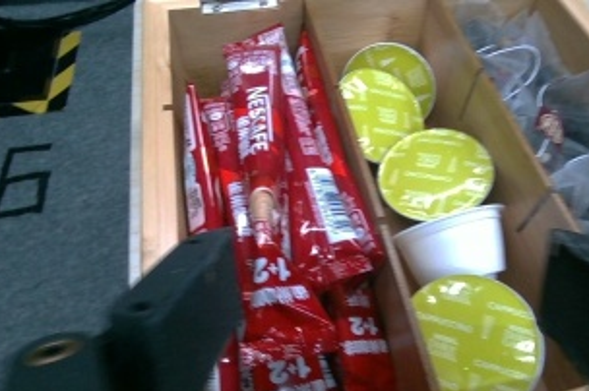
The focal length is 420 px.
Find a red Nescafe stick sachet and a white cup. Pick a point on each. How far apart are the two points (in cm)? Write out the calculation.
Red Nescafe stick sachet: at (328, 136), depth ≈ 18.1 cm
White cup: at (450, 246), depth ≈ 17.4 cm
Offset across the image ≈ 6.9 cm
Depth offset = 18.1 − 17.4 = 0.7 cm
Distance = √(offset across the image² + depth offset²) = √(6.9² + 0.7²) = 6.9 cm
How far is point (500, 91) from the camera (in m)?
0.20
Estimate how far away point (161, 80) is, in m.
0.18
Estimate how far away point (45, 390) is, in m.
0.05
